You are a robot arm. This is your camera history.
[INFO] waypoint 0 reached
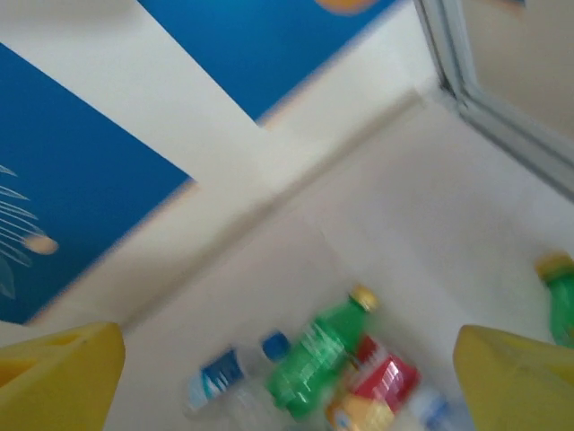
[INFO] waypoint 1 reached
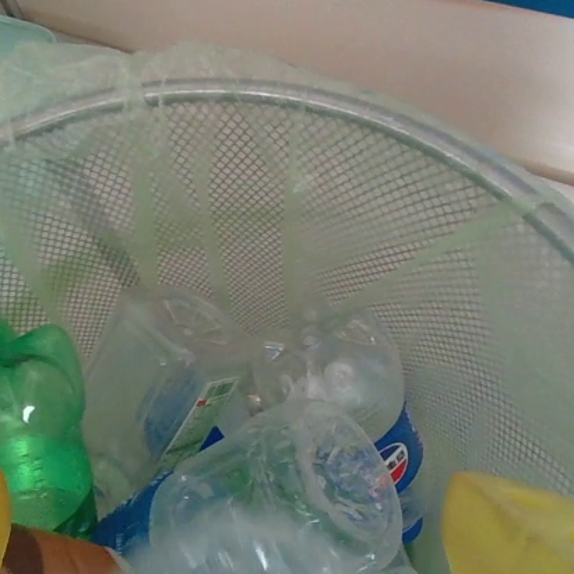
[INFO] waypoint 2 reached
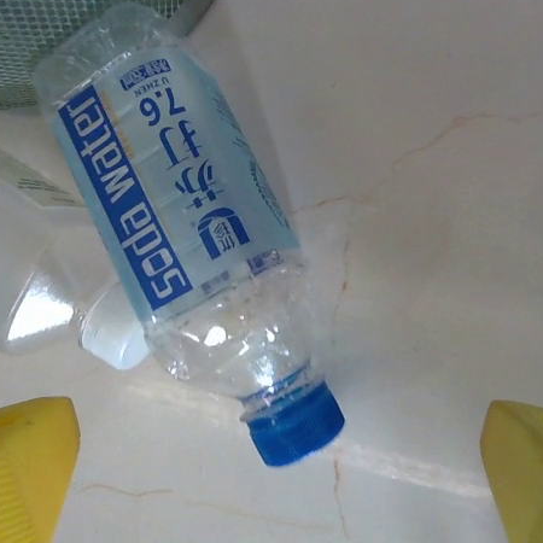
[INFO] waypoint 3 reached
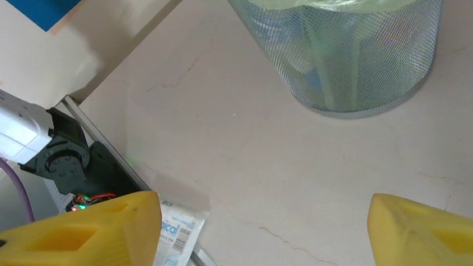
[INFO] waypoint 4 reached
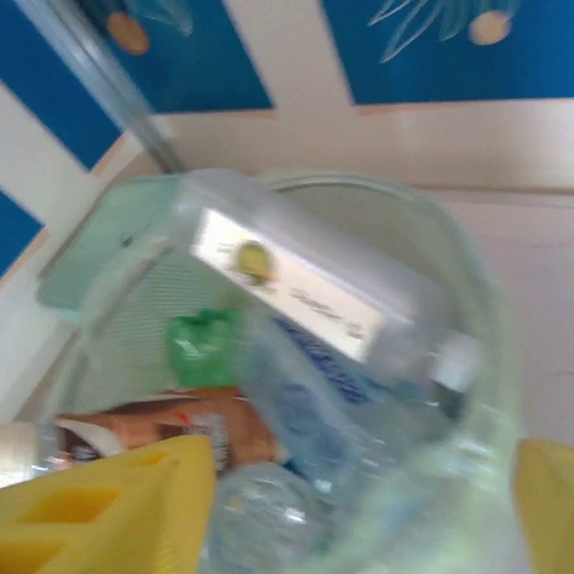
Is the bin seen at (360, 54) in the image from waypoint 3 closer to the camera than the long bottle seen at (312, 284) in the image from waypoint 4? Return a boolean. False
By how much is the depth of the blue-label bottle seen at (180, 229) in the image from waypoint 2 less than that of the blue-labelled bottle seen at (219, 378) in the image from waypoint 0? 281 millimetres.
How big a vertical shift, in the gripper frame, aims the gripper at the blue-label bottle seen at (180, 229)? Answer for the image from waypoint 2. Up 14 millimetres.
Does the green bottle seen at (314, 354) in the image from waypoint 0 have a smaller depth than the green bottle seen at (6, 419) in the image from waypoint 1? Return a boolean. False
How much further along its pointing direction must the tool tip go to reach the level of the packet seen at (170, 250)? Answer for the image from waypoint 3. Roughly 200 millimetres.
